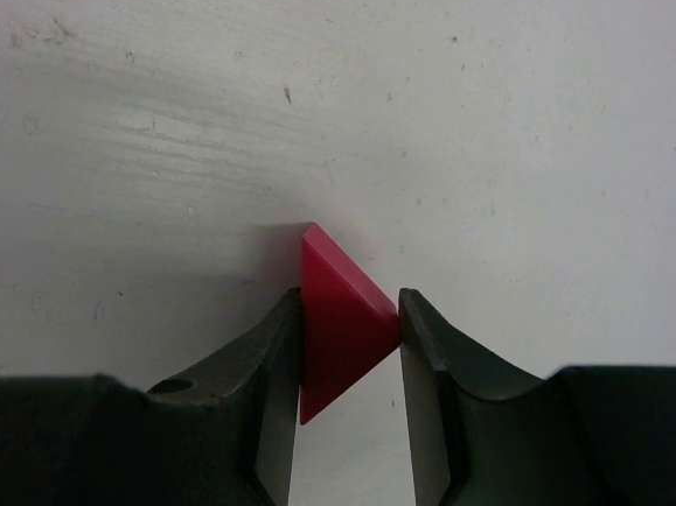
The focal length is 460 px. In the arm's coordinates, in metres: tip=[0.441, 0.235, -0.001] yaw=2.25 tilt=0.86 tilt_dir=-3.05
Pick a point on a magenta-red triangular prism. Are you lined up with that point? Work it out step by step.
Magenta-red triangular prism: at (334, 325)
Spot straight below the gripper: (354, 288)
Error right in the picture ≈ -0.014 m
Error up in the picture ≈ -0.006 m
Picture right, in the arm's axes = (cos(yaw), sin(yaw)) = (cos(2.25), sin(2.25)) = (-0.628, 0.778)
Picture up, in the arm's axes = (-sin(yaw), cos(yaw)) = (-0.778, -0.628)
Move = error right × picture right + error up × picture up = -0.014 × (-0.628, 0.778) + (-0.006) × (-0.778, -0.628) = (0.013, -0.007) m
Goal = tip + move = (0.441, 0.235) + (0.013, -0.007) = (0.454, 0.228) m
Length of the move = √(0.013² + (-0.007)²) = 0.015 m
Lined up (within 0.02 m)? 0.015 < 0.02, so yes
